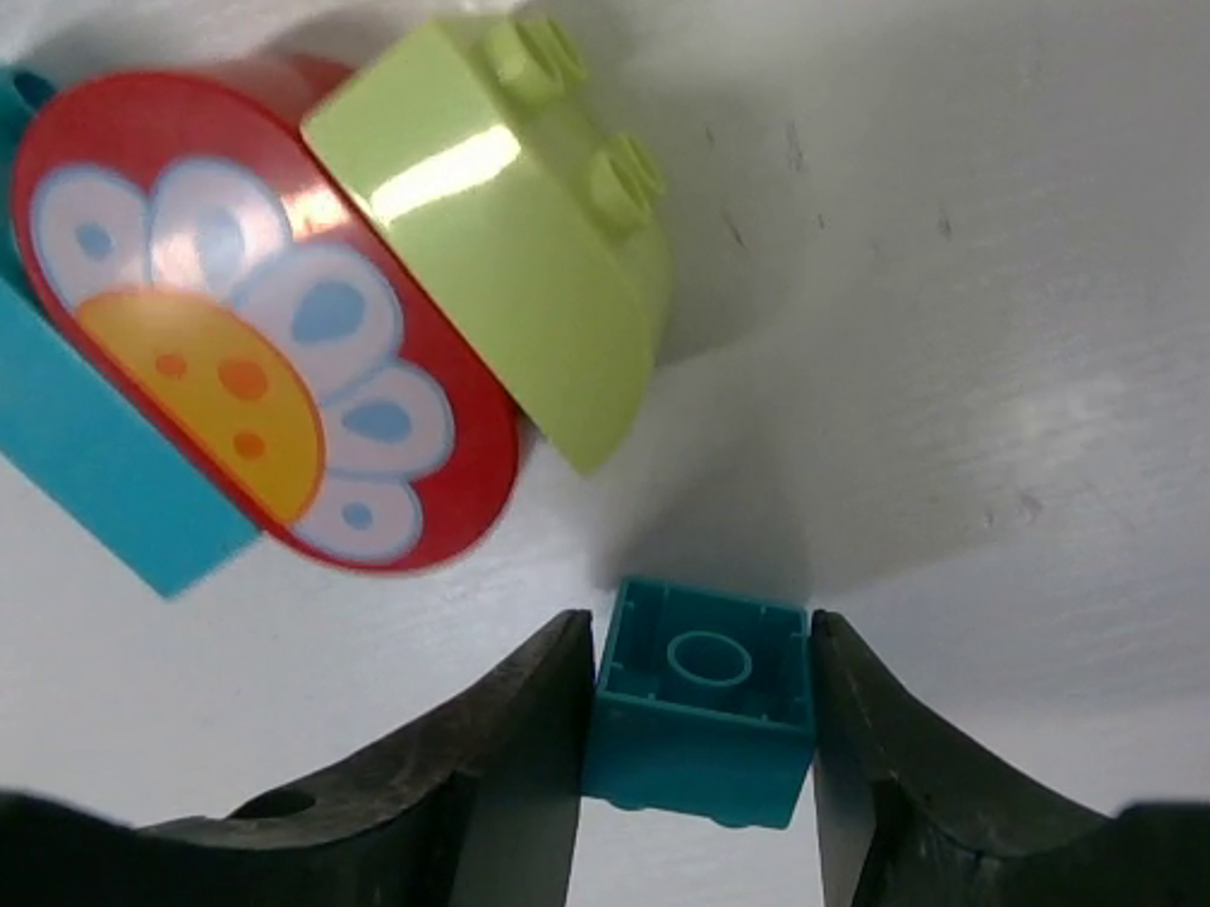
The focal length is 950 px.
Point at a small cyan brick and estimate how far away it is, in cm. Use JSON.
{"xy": [699, 725], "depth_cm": 12.9}
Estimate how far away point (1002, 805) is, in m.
0.075
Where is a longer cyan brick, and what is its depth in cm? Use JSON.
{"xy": [68, 437], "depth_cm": 11.1}
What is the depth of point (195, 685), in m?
0.170
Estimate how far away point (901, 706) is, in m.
0.103
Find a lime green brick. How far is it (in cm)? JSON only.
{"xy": [512, 236], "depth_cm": 9.9}
